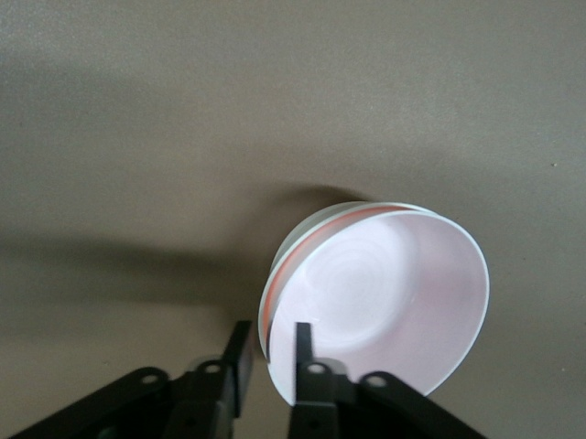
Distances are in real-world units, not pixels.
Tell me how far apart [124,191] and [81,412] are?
113 mm

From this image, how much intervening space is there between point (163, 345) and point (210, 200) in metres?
0.094

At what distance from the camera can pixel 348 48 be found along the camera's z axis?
0.181 meters

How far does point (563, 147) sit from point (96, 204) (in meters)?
0.276

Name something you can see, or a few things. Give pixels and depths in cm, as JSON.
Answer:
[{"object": "pink bowl", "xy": [385, 301], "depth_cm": 21.6}]

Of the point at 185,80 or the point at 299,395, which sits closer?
the point at 299,395

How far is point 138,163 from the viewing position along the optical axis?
179mm

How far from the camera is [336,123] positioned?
0.191 meters

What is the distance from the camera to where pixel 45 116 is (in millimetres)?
166

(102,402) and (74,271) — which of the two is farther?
(74,271)

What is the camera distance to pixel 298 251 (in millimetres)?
183

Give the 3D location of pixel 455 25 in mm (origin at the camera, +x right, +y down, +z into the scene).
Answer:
(85, -105, 187)

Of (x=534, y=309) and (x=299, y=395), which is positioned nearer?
(x=299, y=395)

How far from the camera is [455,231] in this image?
190 millimetres

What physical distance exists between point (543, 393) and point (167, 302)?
303 mm

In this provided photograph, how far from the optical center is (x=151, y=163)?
0.180 m

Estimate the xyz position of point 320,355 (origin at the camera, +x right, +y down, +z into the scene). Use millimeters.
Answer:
(15, 80, 215)

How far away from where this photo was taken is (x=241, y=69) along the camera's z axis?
17.5 cm
